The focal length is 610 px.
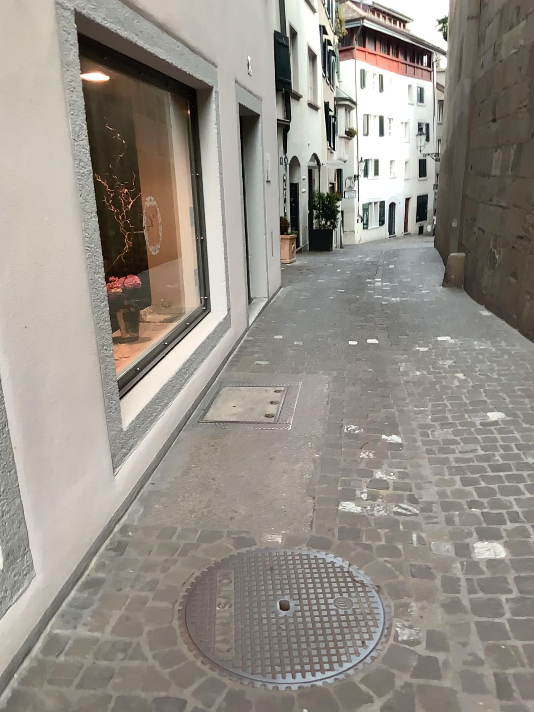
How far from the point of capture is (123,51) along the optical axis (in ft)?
9.63

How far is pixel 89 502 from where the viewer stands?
2384 mm

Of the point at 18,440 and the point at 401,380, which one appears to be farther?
the point at 401,380

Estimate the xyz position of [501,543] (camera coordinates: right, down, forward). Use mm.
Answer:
(936, 747, 2432)

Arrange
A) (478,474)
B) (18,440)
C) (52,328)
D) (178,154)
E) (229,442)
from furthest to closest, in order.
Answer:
(178,154)
(229,442)
(478,474)
(52,328)
(18,440)

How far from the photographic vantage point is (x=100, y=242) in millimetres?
3089

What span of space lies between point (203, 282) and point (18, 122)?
3.05 m

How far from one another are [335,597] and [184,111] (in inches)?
144

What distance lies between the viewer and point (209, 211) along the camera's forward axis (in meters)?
4.82

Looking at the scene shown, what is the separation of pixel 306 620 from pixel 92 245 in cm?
161

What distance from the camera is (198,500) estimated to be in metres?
2.83

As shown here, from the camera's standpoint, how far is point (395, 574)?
2.29 meters

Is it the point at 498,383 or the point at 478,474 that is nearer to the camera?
the point at 478,474

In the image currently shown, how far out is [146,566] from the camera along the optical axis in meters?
2.35

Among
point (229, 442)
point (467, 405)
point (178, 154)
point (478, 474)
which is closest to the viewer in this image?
point (478, 474)

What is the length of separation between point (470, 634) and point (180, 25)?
363 cm

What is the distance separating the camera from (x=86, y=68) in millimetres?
2876

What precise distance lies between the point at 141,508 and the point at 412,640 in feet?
4.33

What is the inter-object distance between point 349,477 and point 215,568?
0.95 metres

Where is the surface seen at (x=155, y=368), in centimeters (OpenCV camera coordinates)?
(-64, 7, 350)

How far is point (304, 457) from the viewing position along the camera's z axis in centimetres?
327

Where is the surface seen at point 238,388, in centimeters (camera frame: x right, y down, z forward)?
(-20, 23, 429)

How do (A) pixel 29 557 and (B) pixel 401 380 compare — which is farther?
(B) pixel 401 380
